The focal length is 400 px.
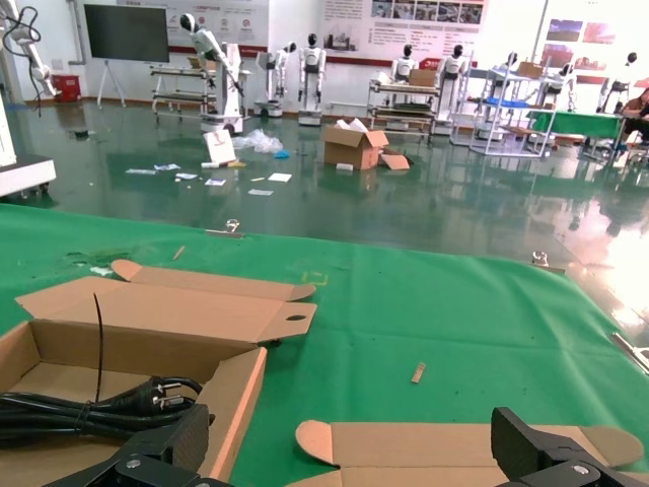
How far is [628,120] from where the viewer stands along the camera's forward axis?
4456 mm

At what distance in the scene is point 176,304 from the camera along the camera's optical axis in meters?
0.49

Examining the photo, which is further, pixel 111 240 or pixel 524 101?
pixel 524 101

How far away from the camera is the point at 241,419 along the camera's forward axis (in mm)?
315

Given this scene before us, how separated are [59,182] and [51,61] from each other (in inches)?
126.76

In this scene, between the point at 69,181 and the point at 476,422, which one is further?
the point at 69,181

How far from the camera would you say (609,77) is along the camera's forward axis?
16.195 ft

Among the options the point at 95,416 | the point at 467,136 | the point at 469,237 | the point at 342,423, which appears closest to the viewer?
the point at 95,416

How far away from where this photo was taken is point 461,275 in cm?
66.3

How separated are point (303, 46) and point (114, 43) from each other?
255.7 centimetres

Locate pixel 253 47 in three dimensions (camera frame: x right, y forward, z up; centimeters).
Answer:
(-99.6, 533.9, 268.9)

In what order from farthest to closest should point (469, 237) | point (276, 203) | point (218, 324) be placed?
1. point (276, 203)
2. point (469, 237)
3. point (218, 324)

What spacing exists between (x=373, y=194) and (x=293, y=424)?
10.419ft

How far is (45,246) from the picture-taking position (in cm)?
64.8

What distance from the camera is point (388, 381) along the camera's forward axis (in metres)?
0.43

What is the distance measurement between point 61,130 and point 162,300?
16.682 feet

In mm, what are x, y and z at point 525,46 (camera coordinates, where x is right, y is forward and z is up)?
(2567, 5068, 2578)

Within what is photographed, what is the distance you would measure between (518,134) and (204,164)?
391.3 cm

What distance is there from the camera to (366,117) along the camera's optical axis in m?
5.61

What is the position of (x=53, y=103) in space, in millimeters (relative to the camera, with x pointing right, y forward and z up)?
(-3794, 5450, 1972)

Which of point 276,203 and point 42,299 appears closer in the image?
point 42,299

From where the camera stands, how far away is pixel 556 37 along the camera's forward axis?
4949 mm

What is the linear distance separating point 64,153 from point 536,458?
457.1cm
